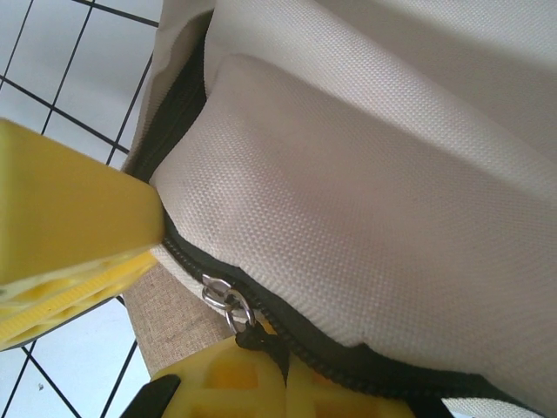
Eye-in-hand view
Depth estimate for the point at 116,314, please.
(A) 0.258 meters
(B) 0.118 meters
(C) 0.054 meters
A

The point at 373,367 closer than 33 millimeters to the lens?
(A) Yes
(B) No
B

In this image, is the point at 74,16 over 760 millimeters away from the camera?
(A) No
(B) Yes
A

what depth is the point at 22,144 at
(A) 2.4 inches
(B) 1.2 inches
A

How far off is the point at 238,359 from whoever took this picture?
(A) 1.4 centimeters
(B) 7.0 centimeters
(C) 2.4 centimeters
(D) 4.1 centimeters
B

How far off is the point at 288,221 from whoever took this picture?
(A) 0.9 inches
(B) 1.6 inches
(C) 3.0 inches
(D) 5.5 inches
C

